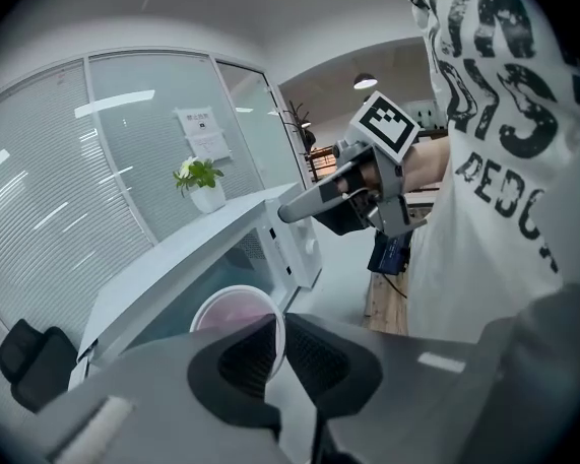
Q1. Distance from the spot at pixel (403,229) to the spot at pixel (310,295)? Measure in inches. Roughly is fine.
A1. 11 inches

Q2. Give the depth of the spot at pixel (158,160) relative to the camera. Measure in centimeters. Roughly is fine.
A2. 70 centimeters

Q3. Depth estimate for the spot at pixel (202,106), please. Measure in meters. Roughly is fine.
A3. 0.91 meters

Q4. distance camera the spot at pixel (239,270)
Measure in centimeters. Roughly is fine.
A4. 41 centimeters

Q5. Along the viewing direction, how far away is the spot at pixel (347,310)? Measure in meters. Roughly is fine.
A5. 0.30 meters

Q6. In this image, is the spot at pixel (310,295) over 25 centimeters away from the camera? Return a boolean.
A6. true

